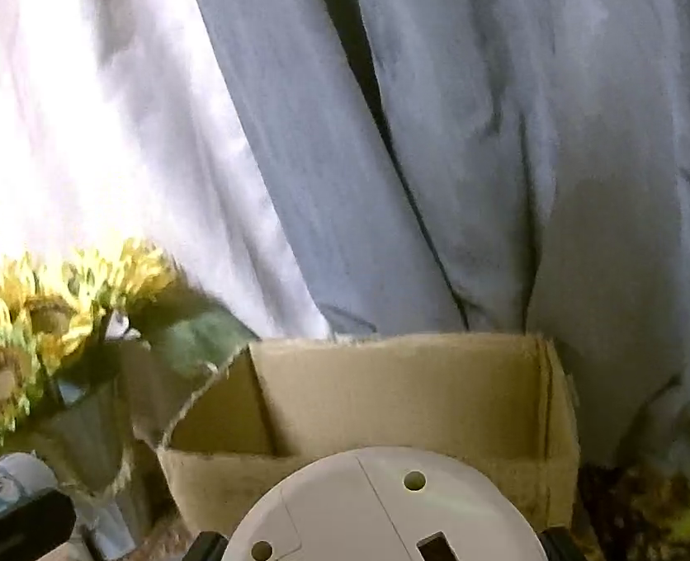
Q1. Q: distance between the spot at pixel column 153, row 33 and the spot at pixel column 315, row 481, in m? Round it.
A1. Roughly 0.43 m.

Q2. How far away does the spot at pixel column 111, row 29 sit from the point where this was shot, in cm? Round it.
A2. Looks like 36 cm.

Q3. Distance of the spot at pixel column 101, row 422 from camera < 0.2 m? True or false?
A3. False.

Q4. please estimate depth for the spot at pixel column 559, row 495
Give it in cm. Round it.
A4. It's roughly 21 cm from the lens.

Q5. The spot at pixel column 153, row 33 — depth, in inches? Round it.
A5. That's 15 in.

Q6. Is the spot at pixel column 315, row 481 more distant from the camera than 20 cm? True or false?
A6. False.

